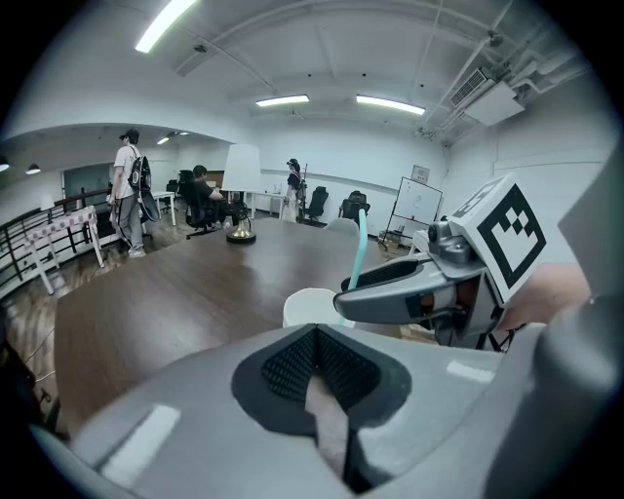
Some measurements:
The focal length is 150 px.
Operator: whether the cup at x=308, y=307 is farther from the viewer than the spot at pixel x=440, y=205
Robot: no
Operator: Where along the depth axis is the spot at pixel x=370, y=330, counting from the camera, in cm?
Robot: Somewhere near 26.4 cm.
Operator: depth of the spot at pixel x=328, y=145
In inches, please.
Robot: It's about 133.2 in away.
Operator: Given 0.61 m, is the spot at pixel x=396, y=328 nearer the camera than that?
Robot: yes
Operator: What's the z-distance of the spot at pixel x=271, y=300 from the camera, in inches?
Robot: The spot at pixel x=271, y=300 sits about 12.1 in away.
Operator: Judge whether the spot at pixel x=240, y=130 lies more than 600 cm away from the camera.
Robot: no
